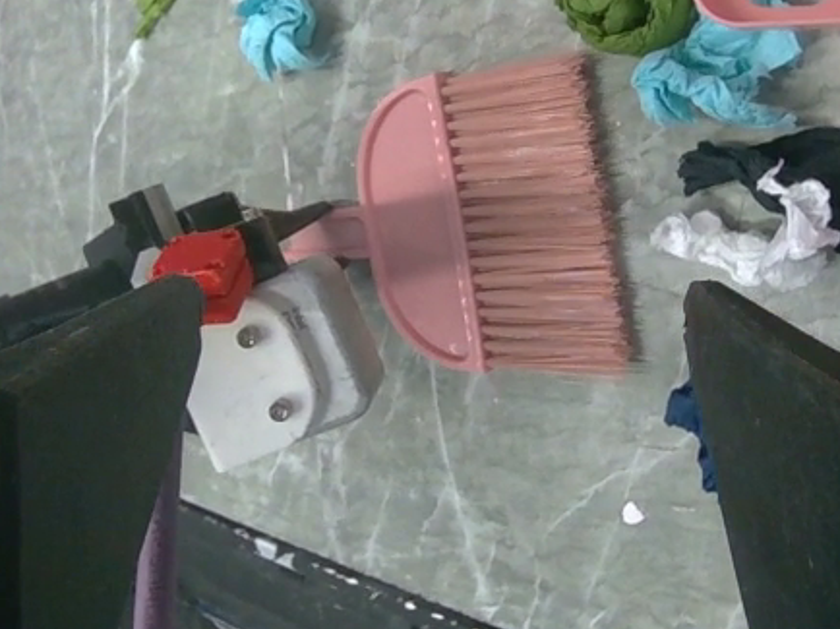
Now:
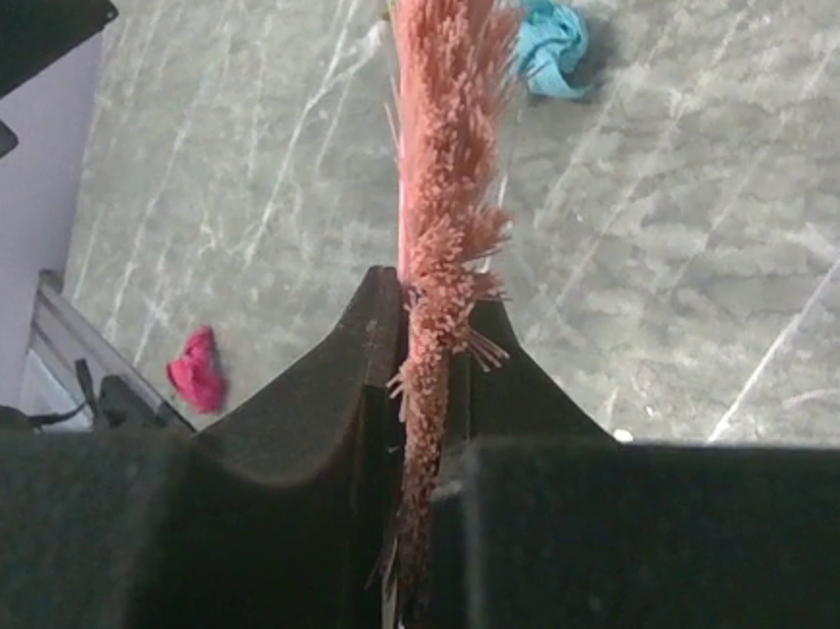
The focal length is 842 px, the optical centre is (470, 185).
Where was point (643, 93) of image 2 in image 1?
[371, 47]
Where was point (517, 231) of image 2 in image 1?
[308, 191]
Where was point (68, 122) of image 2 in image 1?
out of view
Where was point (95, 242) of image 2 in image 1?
out of view
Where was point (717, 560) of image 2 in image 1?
on the gripper
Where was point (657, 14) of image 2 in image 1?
out of view
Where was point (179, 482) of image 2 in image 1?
on the gripper
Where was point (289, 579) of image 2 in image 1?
on the gripper
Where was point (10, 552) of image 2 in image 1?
on the gripper
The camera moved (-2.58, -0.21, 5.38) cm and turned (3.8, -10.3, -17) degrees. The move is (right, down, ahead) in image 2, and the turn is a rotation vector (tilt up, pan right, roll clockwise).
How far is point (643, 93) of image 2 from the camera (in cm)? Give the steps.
Match in image 1: (371, 47)
Lens distortion: small
Corrected for the turn = (371, 47) rotated by (-3.8, 10.3, 17) degrees = (557, 103)
Disparity in x = 557 - 643 = -86 px
Pixels from centre = 557 - 470 = 87 px
Depth = (focal length * move right - pixels from centre * move ahead) / disparity = (842 * (-2.58) - 87 * 5.38) / (-86) = (-2172.36 - 468.06) / (-86) = -2640.42 / (-86) = 30.7 cm
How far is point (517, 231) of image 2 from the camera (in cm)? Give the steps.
Match in image 1: (308, 191)
Lens distortion: small
Corrected for the turn = (308, 191) rotated by (-3.8, 10.3, 17) degrees = (456, 221)
Disparity in x = 456 - 517 = -61 px
Pixels from centre = 456 - 470 = -14 px
Depth = (focal length * move right - pixels from centre * move ahead) / disparity = (842 * (-2.58) - (-14) * 5.38) / (-61) = (-2172.36 - (-75.32)) / (-61) = -2097.04 / (-61) = 34.4 cm
